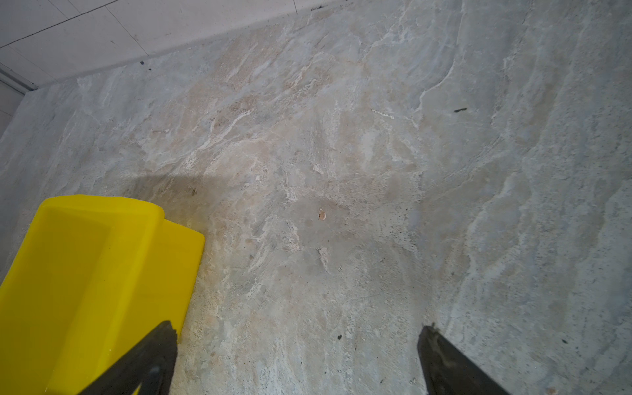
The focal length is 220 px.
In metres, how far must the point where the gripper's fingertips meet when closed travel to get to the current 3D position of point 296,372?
0.129

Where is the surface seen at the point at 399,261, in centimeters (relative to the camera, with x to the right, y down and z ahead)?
(8.2, 4.5, 19.7)

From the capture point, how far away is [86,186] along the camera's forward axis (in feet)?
1.203

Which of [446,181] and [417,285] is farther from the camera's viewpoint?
[446,181]

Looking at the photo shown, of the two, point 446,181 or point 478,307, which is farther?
point 446,181

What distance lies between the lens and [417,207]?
20.7 centimetres

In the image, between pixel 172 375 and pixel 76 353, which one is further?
pixel 76 353

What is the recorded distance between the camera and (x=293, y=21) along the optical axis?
0.352m

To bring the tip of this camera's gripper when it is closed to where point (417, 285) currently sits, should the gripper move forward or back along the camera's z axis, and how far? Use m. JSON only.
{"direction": "forward", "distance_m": 0.093}

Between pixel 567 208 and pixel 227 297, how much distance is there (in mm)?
307

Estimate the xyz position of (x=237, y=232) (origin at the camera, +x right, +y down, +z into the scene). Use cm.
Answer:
(-7.9, 2.8, 25.4)

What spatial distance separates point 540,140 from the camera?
0.195 metres

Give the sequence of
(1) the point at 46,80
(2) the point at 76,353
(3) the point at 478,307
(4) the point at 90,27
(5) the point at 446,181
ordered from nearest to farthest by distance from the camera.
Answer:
1. (3) the point at 478,307
2. (5) the point at 446,181
3. (2) the point at 76,353
4. (4) the point at 90,27
5. (1) the point at 46,80

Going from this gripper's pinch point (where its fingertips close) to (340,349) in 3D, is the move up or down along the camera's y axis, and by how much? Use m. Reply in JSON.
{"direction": "down", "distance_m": 0.063}

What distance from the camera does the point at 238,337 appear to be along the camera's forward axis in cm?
21.6

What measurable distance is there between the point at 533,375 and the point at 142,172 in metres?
0.472

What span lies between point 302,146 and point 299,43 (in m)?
0.173

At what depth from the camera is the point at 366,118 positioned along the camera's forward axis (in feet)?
0.834

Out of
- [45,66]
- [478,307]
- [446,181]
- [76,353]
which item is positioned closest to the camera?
[478,307]

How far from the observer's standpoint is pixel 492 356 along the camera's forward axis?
16.0 centimetres

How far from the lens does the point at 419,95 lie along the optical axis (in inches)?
9.60

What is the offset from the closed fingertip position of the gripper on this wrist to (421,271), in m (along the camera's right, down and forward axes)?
(0.099, 0.001, 0.095)

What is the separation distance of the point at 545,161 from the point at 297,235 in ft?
0.746

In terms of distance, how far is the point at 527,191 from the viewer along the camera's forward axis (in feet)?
0.609

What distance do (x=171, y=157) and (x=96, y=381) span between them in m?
0.325

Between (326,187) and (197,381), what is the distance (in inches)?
8.65

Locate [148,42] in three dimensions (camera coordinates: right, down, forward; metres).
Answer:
(-0.288, -0.280, 0.403)
